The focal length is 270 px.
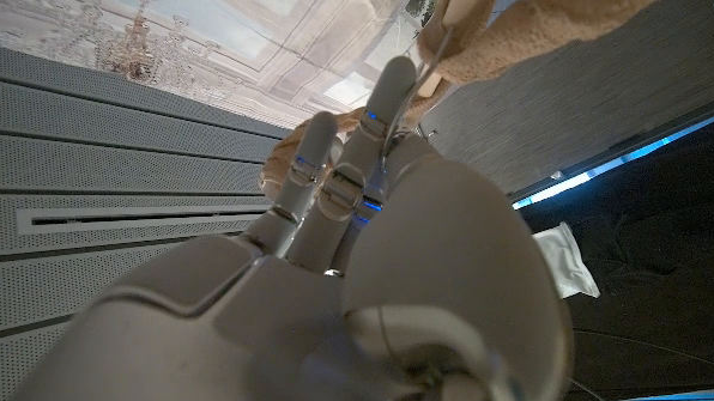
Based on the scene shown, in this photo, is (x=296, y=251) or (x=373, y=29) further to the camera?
(x=373, y=29)

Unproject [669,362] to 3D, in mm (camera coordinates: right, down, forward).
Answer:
(1260, 605, 1048)

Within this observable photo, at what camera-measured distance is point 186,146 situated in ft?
4.227

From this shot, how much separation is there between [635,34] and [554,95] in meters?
0.376

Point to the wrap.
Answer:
(544,34)

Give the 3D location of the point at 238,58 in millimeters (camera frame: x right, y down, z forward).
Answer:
(-232, -257, 537)

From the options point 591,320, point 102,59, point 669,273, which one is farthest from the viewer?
point 591,320

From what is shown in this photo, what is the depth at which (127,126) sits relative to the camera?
3.739 ft

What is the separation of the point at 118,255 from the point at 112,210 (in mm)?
163

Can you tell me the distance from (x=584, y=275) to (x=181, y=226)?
65.90 inches

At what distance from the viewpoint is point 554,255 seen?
45.40 inches

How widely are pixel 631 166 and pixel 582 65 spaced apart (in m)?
0.581

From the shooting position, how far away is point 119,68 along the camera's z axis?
0.505m

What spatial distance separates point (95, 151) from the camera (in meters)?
1.027

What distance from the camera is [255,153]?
5.155ft

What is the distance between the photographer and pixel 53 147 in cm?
94.5

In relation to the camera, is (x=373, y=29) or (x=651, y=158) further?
(x=651, y=158)

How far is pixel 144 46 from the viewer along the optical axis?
0.480 metres
